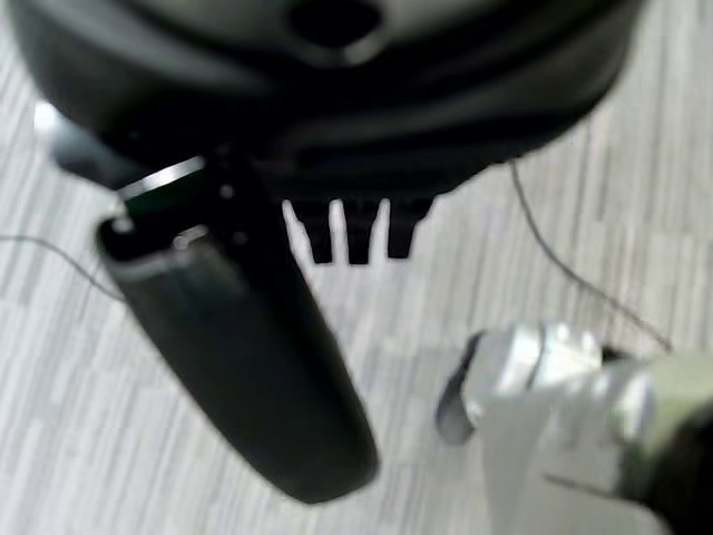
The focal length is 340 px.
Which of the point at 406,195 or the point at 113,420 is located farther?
the point at 113,420

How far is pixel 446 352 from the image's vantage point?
1.928 ft

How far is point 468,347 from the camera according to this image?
58.3 centimetres

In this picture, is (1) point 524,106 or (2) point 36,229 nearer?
(1) point 524,106

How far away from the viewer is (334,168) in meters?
0.067

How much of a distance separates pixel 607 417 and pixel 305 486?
0.450ft

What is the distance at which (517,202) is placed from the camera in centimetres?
61.1

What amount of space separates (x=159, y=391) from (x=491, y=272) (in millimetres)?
671

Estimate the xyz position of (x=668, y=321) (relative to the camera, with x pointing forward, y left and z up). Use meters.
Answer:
(0.542, -0.510, -0.070)

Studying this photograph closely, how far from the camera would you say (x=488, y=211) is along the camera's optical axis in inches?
24.25

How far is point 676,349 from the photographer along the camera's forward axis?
1.749ft

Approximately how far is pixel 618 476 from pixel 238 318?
15.6 centimetres

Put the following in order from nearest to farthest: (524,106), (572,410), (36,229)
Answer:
1. (524,106)
2. (572,410)
3. (36,229)

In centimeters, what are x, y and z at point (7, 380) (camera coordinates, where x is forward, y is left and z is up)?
(72.4, 76.3, -22.4)

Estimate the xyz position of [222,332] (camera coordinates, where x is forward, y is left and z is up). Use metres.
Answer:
(0.062, 0.025, -0.010)

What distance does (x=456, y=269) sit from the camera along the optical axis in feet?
1.993

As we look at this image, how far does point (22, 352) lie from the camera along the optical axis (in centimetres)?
72.8

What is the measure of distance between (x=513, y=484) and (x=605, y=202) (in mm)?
566

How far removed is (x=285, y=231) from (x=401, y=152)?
0.093 feet

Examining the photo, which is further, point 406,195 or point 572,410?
point 572,410

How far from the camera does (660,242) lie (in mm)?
565

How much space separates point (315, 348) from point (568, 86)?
0.228 feet

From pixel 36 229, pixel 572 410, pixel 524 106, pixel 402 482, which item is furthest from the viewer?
pixel 36 229
